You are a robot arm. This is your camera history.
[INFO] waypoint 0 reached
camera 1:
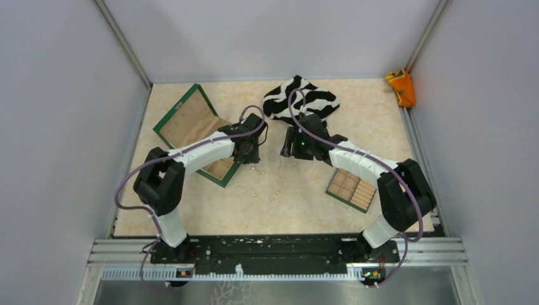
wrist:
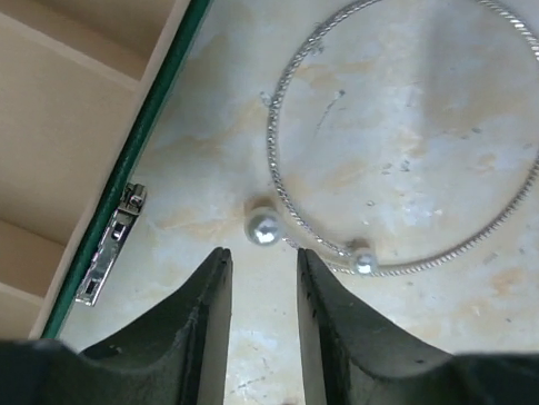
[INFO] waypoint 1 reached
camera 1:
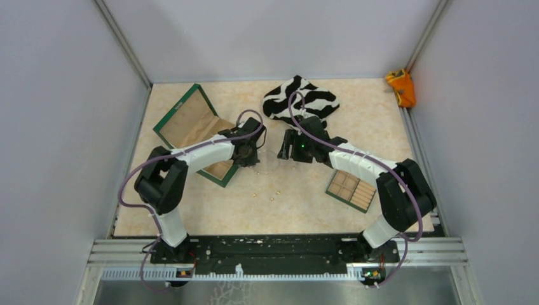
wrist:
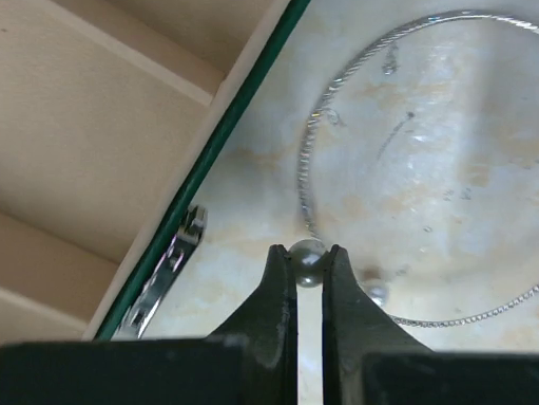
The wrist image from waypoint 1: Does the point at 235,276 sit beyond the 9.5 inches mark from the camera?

no

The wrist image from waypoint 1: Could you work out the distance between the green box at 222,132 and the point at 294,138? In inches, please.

2.5

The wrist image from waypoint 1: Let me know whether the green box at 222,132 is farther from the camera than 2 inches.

yes

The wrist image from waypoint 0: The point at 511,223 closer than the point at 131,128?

no

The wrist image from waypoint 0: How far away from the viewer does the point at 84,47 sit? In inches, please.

5.1

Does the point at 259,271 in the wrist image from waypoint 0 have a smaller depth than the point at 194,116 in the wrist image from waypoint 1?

no

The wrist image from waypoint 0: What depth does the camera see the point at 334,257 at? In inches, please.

7.8

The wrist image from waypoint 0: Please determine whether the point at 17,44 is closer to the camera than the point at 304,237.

yes

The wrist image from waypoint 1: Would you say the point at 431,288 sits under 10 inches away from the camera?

yes

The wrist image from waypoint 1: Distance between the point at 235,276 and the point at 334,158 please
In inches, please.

2.4

